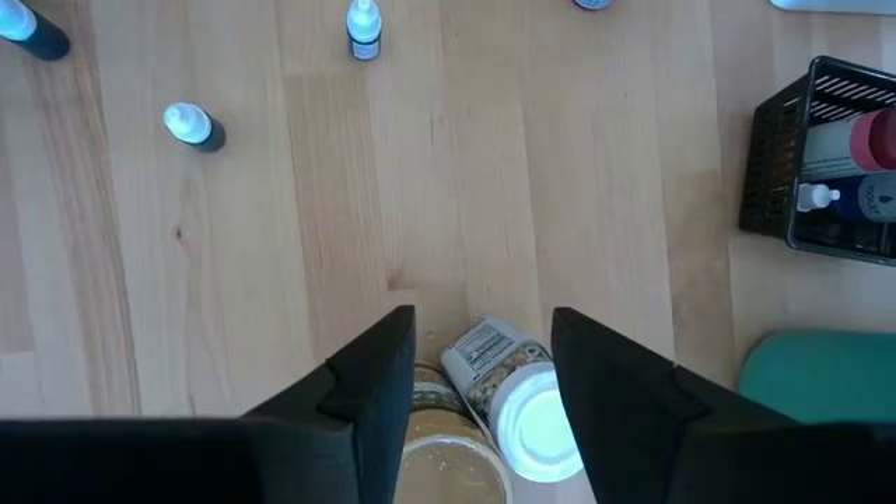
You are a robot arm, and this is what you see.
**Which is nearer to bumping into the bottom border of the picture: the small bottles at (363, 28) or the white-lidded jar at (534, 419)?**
the white-lidded jar

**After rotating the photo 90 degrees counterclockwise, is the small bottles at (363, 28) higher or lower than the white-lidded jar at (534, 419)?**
lower

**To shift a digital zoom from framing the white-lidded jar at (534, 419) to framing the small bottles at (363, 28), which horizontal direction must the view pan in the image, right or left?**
left

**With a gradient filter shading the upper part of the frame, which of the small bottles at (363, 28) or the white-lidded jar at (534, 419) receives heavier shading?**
the small bottles

